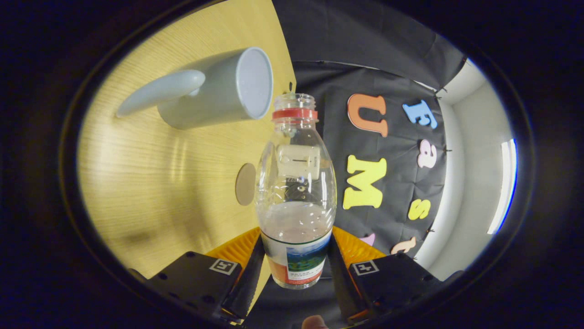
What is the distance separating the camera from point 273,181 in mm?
96

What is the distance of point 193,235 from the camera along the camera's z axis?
19.5 cm

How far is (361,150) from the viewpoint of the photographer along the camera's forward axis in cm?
85.8

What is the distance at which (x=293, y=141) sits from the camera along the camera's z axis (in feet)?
0.314

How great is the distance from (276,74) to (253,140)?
0.369 meters

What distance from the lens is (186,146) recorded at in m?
0.187

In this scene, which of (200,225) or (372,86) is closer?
(200,225)

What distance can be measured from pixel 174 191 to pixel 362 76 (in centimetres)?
125.3

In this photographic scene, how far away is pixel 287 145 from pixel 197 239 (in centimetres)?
26.4

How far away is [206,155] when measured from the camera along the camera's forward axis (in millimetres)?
234

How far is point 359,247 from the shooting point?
0.095m

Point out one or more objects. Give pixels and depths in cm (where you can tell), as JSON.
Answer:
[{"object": "coaster", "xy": [245, 184], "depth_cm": 38.7}, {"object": "bottle", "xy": [296, 192], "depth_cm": 9.5}, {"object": "table", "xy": [150, 182]}, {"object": "cup", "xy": [219, 92]}]

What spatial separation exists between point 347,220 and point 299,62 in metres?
1.304

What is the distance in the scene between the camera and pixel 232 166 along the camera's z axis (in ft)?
1.060

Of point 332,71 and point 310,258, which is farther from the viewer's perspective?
point 332,71

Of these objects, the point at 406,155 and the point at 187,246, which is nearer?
the point at 187,246

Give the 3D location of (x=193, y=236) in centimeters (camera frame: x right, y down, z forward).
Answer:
(-18.5, 13.7, 19.4)

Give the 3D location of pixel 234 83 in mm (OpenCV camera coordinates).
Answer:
(-48, -77, 89)
